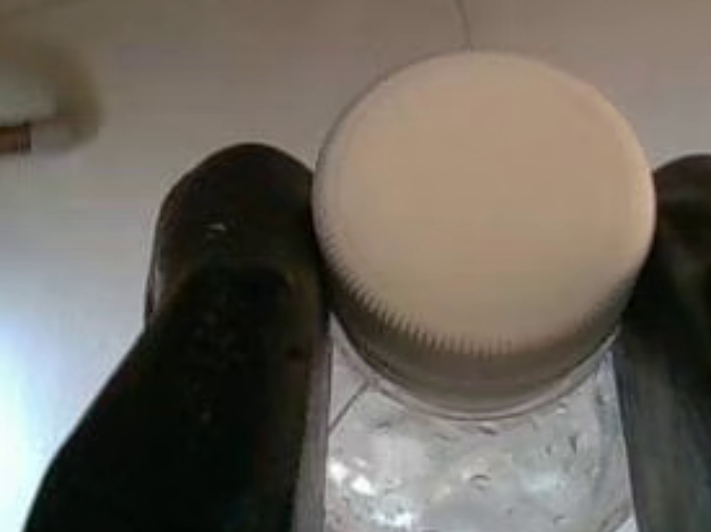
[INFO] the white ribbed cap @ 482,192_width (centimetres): 3
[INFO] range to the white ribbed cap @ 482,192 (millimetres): 84
